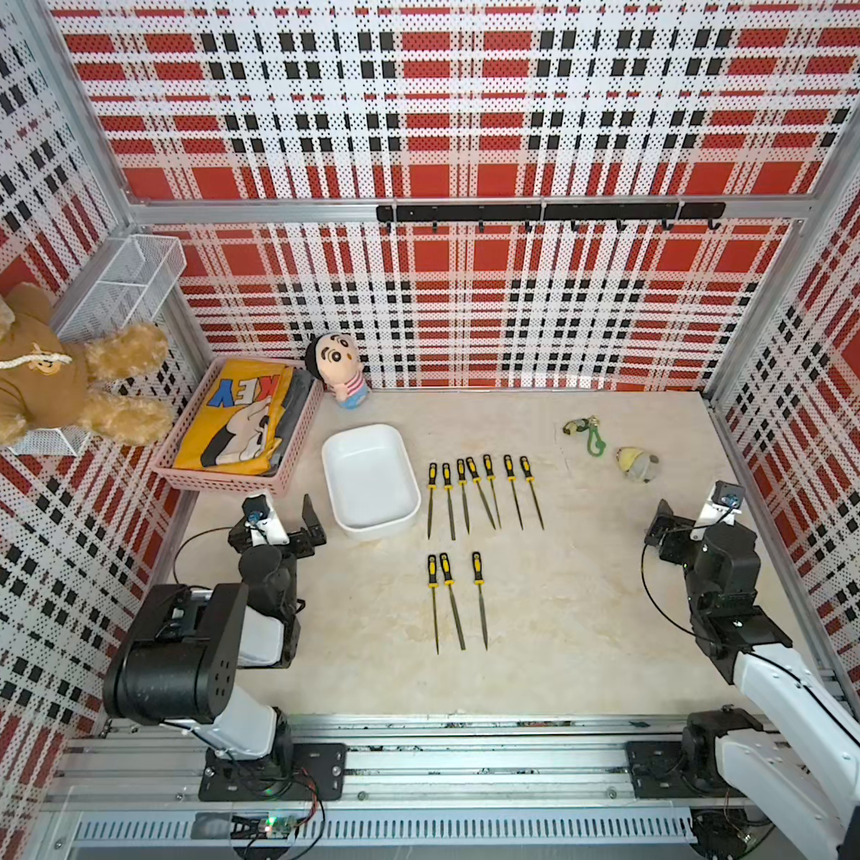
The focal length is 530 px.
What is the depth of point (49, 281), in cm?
75.6
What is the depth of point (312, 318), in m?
1.14
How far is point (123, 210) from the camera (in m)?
0.89
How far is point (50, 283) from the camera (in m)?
0.76
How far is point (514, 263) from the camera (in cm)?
103.4
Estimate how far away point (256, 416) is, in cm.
108.4
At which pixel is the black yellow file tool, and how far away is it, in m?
(433, 473), 1.081 m
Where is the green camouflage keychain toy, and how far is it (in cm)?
(585, 424), 115.7 cm
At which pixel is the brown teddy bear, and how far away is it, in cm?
(13, 373), 55.9 cm
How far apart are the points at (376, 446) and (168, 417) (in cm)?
48.4
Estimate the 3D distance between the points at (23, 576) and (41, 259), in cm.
44.0
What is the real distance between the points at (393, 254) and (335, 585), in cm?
63.0
